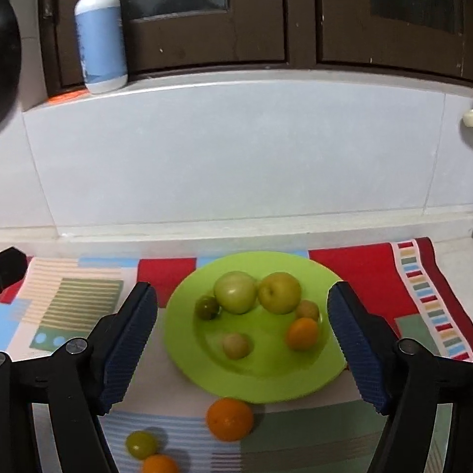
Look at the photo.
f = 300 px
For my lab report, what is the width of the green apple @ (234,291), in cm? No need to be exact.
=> I'd put it at 5 cm.
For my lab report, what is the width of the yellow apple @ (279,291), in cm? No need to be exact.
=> I'd put it at 5 cm.
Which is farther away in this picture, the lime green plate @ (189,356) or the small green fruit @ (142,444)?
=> My answer is the lime green plate.
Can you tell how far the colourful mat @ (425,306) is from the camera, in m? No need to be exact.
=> Depth: 0.32 m.
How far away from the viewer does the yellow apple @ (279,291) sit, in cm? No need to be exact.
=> Its depth is about 31 cm.
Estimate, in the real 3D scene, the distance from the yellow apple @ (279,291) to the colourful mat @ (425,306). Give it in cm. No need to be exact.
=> Just about 20 cm.
